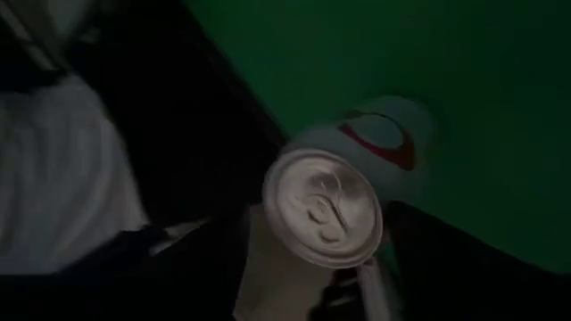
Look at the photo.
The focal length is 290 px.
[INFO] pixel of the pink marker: Not found
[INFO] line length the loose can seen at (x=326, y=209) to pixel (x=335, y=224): 0.007 m
